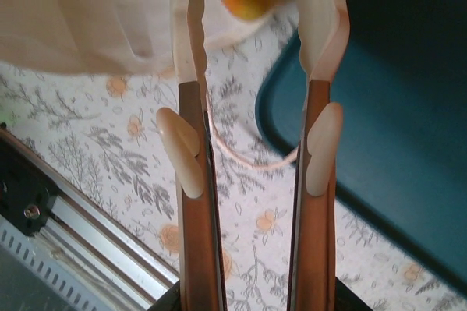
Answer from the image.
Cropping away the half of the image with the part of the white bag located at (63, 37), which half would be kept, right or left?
right
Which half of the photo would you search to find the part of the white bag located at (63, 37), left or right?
left
